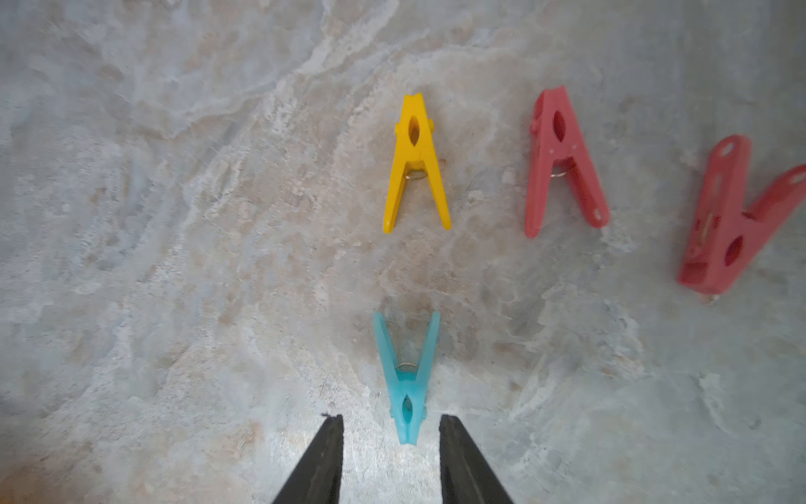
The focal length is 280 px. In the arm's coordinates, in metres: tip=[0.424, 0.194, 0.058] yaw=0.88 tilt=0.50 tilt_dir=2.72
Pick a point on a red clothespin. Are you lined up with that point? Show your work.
Red clothespin: pixel (723, 249)
Going straight down, the gripper lands at: (402, 390)
Offset right in the image ≈ 0.123 m
Offset up in the image ≈ 0.059 m
Image right, in the arm's axes = (cos(yaw), sin(yaw)) = (cos(0.88), sin(0.88)) = (0.637, 0.771)
Image up, in the arm's axes = (-sin(yaw), cos(yaw)) = (-0.771, 0.637)
Move = offset right × image right + offset up × image up = 0.123 × (0.637, 0.771) + 0.059 × (-0.771, 0.637) = (0.033, 0.132) m
Goal = tip + move = (0.424, 0.194) + (0.033, 0.132) = (0.457, 0.326) m
Distance to move = √(0.033² + 0.132²) = 0.136 m
Lined up (within 0.02 m)? 0.136 ≥ 0.02, so no
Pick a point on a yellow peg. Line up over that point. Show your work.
Yellow peg: pixel (415, 154)
Going straight down, the gripper lands at: (402, 390)
Offset right in the image ≈ 0.006 m
Offset up in the image ≈ 0.097 m
Image right, in the arm's axes = (cos(yaw), sin(yaw)) = (cos(0.88), sin(0.88)) = (0.637, 0.771)
Image up, in the arm's axes = (-sin(yaw), cos(yaw)) = (-0.771, 0.637)
Move = offset right × image right + offset up × image up = 0.006 × (0.637, 0.771) + 0.097 × (-0.771, 0.637) = (-0.071, 0.066) m
Goal = tip + move = (0.424, 0.194) + (-0.071, 0.066) = (0.353, 0.260) m
Distance to move = √((-0.071)² + 0.066²) = 0.097 m
Lined up to begin with (within 0.02 m)? 0.097 ≥ 0.02, so no
